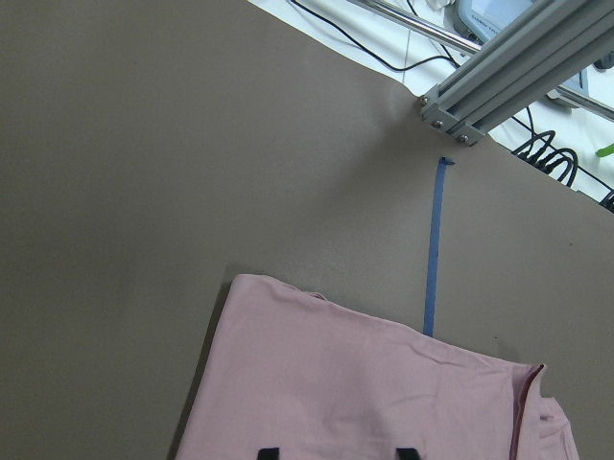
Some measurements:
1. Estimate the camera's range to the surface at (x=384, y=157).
approx. 401 millimetres
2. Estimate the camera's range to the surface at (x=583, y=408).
approx. 407 millimetres
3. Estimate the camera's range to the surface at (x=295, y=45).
approx. 399 millimetres
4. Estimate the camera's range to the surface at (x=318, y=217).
approx. 347 millimetres
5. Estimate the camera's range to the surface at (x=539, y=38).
approx. 338 millimetres
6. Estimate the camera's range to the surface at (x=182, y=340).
approx. 271 millimetres
